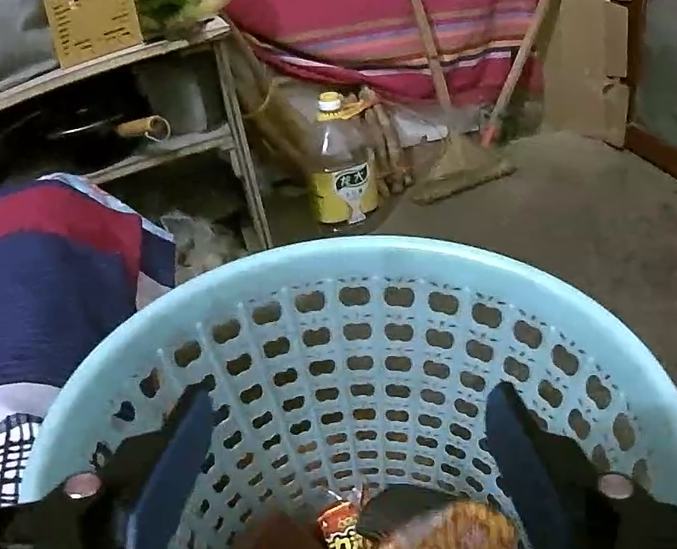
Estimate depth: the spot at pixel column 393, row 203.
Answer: 1.260 metres
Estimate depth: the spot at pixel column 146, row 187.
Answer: 0.967 metres
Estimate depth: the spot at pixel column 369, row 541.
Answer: 0.302 metres
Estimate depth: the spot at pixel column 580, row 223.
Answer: 1.107 metres
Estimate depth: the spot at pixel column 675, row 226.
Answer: 1.051 metres
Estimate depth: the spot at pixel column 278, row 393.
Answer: 0.285 metres
